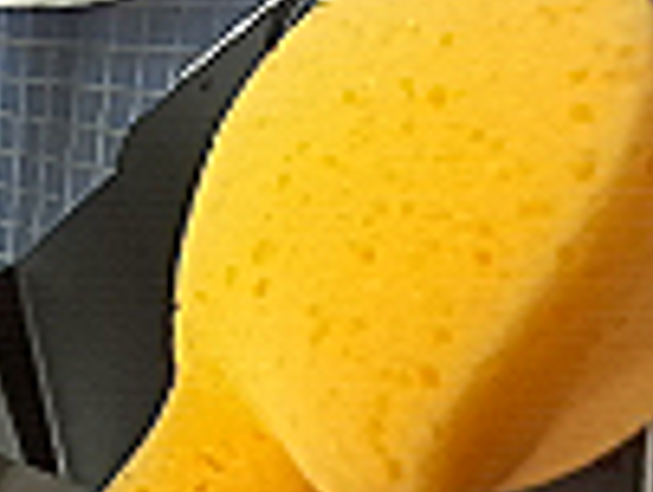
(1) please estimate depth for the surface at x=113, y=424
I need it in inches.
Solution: 15.8 in
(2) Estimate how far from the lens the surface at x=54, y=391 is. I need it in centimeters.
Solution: 43.7 cm
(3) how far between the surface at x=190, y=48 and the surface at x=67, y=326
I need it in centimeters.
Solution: 35.3 cm
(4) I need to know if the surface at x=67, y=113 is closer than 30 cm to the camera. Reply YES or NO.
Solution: NO
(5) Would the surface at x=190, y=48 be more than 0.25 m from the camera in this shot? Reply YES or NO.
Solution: YES
